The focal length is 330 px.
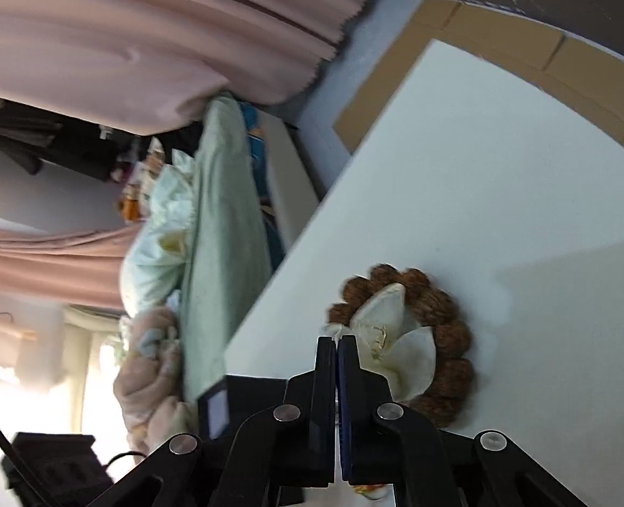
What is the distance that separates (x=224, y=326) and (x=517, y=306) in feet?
1.47

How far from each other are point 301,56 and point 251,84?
0.26 m

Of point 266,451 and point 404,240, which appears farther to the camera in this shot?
point 404,240

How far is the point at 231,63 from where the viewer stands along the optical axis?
127.5 centimetres

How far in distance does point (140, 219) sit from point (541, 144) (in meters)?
2.04

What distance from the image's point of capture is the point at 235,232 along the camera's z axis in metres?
0.68

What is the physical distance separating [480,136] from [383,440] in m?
0.15

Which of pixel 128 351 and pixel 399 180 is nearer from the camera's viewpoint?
pixel 399 180

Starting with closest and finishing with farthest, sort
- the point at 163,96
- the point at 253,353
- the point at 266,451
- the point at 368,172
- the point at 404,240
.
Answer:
the point at 266,451, the point at 404,240, the point at 368,172, the point at 253,353, the point at 163,96

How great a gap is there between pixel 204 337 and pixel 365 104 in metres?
0.94

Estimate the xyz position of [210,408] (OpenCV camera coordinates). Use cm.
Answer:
(-10.4, 15.4, 29.8)

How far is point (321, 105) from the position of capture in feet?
4.60

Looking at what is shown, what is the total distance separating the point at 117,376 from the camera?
1.931 ft

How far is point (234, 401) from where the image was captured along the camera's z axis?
0.792 feet

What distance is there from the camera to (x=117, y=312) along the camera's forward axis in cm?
220.5

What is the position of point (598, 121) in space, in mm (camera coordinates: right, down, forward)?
(511, -247, 396)

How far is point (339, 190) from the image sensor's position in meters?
0.27

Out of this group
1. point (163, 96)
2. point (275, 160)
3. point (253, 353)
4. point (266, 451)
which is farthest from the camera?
point (163, 96)

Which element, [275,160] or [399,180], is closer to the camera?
[399,180]

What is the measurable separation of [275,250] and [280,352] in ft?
1.51

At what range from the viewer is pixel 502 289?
0.427ft

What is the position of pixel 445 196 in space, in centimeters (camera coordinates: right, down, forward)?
(7.3, -3.2, 17.0)

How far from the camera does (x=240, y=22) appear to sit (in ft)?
3.70
